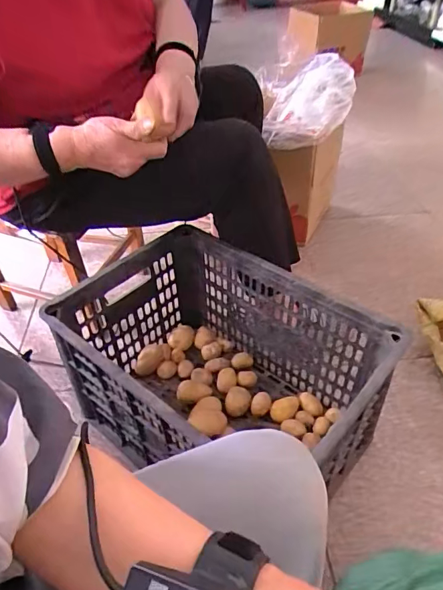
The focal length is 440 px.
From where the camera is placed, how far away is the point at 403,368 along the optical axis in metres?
0.955

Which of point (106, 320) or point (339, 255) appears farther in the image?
point (339, 255)

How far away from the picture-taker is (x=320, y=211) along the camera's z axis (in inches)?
52.97

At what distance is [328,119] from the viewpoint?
1031 mm

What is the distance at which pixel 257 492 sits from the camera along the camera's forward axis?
32.5 centimetres

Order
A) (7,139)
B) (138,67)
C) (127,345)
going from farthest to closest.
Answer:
(127,345) > (138,67) > (7,139)

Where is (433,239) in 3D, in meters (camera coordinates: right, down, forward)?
(0.635, -0.167, 1.304)

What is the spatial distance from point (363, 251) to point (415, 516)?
781mm

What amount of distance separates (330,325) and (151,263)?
14.39 inches

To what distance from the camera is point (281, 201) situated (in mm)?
833

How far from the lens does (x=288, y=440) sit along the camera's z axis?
14.79 inches

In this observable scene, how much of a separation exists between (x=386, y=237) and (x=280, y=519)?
1.177m

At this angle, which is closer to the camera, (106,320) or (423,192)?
(106,320)

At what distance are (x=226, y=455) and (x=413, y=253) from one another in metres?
1.124

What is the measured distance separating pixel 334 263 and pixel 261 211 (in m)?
0.518

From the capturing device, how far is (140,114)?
666 mm

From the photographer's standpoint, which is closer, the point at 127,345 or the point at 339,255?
the point at 127,345

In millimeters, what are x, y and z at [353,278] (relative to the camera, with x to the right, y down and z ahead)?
(382, -47, 1263)

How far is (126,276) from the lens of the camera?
0.808m

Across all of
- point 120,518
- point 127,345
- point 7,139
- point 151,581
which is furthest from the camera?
point 127,345

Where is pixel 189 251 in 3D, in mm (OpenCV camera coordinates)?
(-66, -88, 889)

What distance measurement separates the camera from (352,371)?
0.754m

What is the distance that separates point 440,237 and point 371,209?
32.2cm
